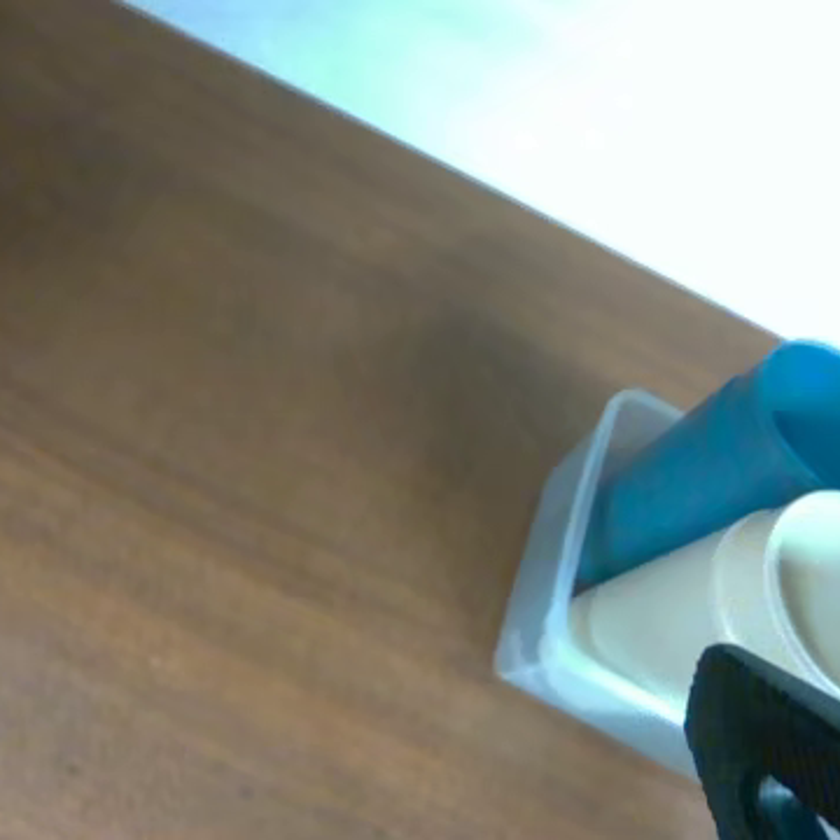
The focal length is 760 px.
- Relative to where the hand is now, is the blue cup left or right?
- Easy: right.
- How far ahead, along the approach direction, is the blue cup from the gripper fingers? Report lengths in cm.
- Approx. 24.2 cm.
